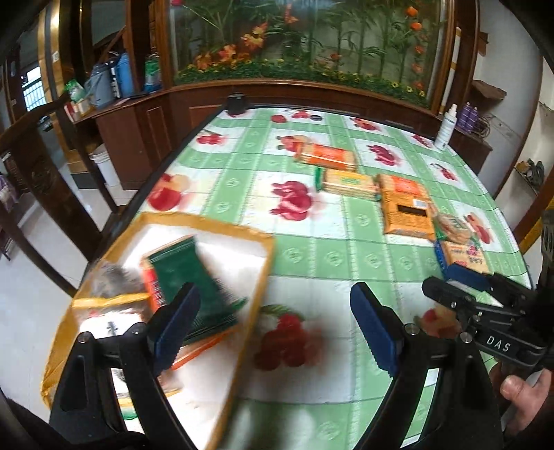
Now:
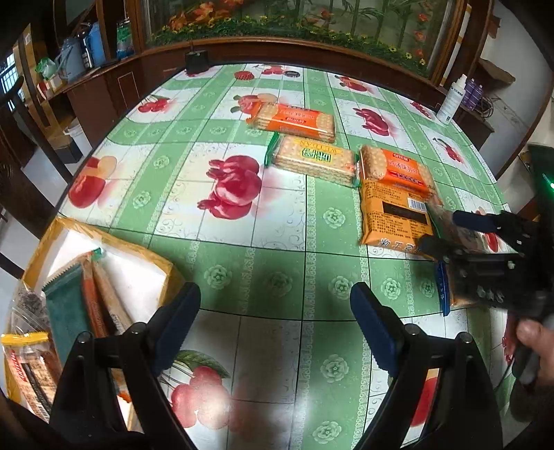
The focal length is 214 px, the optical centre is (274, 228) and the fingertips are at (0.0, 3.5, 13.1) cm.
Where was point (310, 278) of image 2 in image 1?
[353, 255]
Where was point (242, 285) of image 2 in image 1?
[310, 260]
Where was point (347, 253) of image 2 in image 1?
[374, 241]
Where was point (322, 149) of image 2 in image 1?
[353, 177]
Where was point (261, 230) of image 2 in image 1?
[317, 227]
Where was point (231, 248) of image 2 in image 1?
[298, 238]
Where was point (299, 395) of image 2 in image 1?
[357, 331]
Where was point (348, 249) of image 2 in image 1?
[375, 238]
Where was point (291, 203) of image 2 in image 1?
[334, 211]
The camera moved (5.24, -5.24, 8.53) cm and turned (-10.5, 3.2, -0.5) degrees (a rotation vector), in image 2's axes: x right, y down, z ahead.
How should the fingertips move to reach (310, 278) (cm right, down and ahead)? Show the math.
In image 1: (353, 255)
Lens distortion: small
Without the rotation = (353, 255) rotated by (10.5, -3.2, 0.5) degrees = (339, 216)
Shift in y = 216 - 278 = -62 px
Pixels from centre = 216 - 228 = -12 px
Depth = (focal length × move down - pixels from centre × move ahead) / shift = (214 × (-5.24) - (-12) × 8.53) / (-62) = (-1121.36 - (-102.36)) / (-62) = -1019 / (-62) = 16.4 cm
Right of the camera = (x - centre x) × depth / focal length = (310 - 274) × 16.4 / 214 = 2.8 cm
Down from the camera = (y - centre y) × depth / focal length = (278 - 228) × 16.4 / 214 = 3.8 cm
Offset = (right, down, depth) - fingertips = (2.8, 3.8, 16.4) - (0.0, 3.5, 13.1) = (2.8, 0.3, 3.3) cm
Between the fingers? no
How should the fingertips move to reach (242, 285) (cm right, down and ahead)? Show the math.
In image 1: (310, 260)
Lens distortion: small
Without the rotation = (310, 260) rotated by (10.5, -3.2, 0.5) degrees = (297, 221)
Shift in y = 221 - 285 = -64 px
Pixels from centre = 221 - 228 = -7 px
Depth = (focal length × move down - pixels from centre × move ahead) / shift = (214 × (-5.24) - (-7) × 8.53) / (-64) = (-1121.36 - (-59.71)) / (-64) = -1061.65 / (-64) = 16.6 cm
Right of the camera ≈ -2.6 cm
Down from the camera ≈ 4.6 cm
Offset = (right, down, depth) - fingertips = (-2.6, 4.6, 16.6) - (0.0, 3.5, 13.1) = (-2.6, 1.1, 3.5) cm
Between the fingers? no
